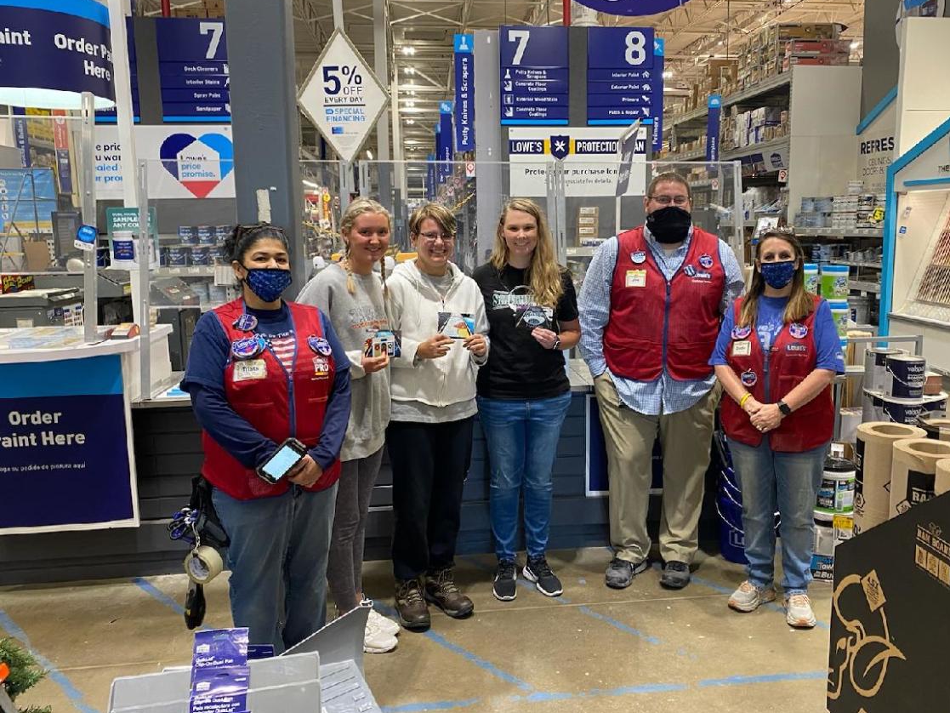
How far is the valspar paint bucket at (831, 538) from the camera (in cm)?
347.5
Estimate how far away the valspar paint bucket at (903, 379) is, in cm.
325.6
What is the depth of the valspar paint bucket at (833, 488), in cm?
344.3
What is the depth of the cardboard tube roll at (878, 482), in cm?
189.2
